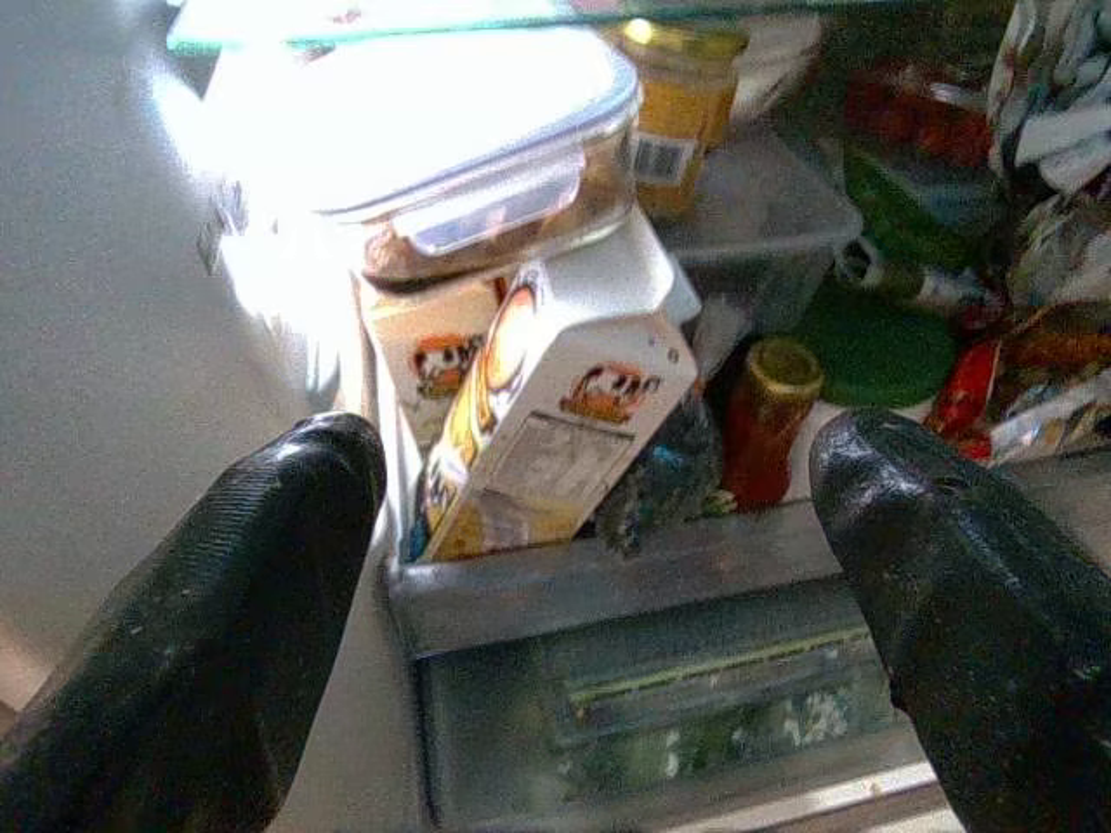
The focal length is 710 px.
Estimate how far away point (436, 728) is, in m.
0.42
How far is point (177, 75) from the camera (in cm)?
18.5
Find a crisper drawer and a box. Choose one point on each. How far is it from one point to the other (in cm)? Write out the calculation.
Crisper drawer: pixel (643, 719), depth ≈ 42.5 cm
Box: pixel (580, 368), depth ≈ 28.7 cm
Gap in the image plane ≈ 20.6 cm
Depth gap = 42.5 - 28.7 = 13.8 cm
Distance = √(gap in the image plane² + depth gap²) = √(20.6² + 13.8²) = 24.8 cm
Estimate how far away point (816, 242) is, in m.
0.34
